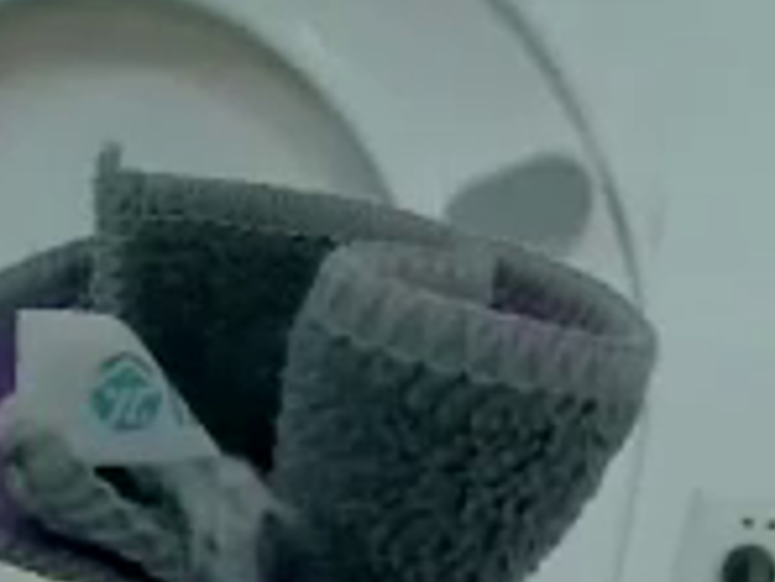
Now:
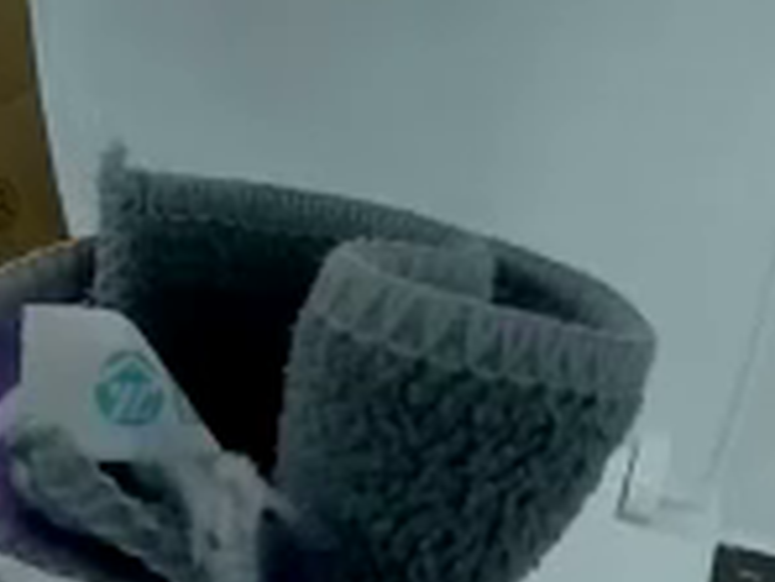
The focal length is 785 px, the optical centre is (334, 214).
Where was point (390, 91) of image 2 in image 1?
hidden
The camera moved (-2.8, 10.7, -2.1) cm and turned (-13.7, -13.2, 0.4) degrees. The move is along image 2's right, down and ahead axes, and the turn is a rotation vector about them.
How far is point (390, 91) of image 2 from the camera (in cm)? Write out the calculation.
Match in image 1: hidden, so can't triangulate
Depth ≈ 32.3 cm
